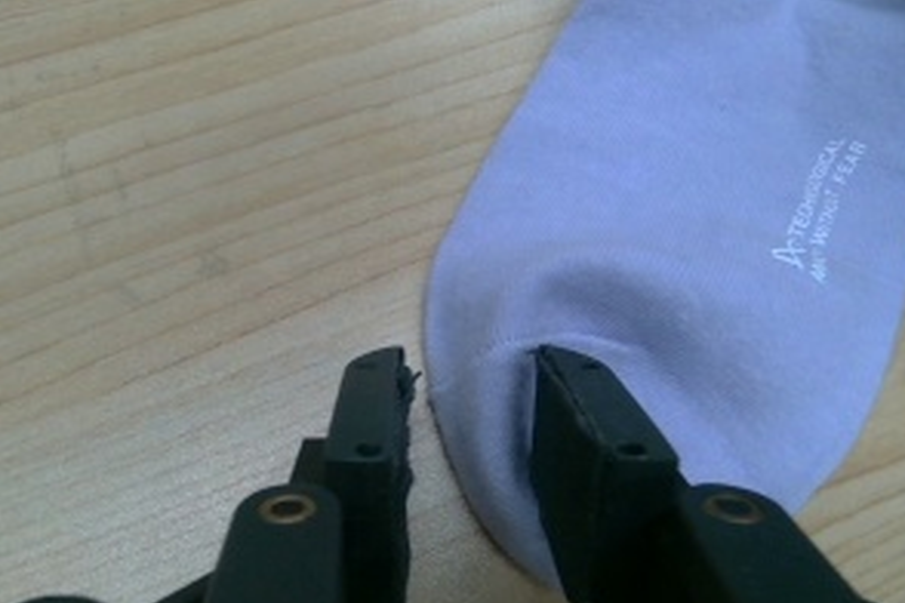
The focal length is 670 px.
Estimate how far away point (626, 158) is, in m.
0.13
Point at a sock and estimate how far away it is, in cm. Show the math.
Position in the image: (709, 198)
Edge pixels: (483, 168), (897, 336)
Size in the image = √((897 - 483)² + (336 - 168)²) = 447 px
Physical size ≈ 8.1 cm
Depth = focal length × physical size / size in the image = 670 × 8.1 / 447 = 12.1 cm
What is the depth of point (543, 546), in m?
0.10
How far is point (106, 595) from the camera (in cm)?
10.3
